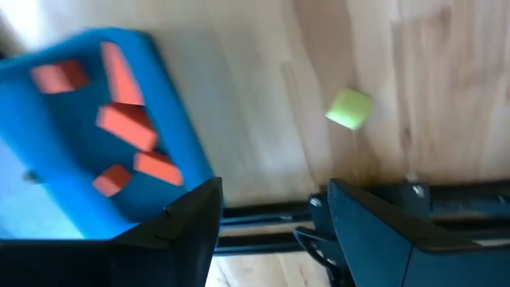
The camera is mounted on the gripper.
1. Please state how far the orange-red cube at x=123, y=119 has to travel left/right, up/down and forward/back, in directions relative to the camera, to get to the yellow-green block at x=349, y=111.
23.3 cm right, 0.4 cm up, 3.2 cm back
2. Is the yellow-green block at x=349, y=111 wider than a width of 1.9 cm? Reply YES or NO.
YES
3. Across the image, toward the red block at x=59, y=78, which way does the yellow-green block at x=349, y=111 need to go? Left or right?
left
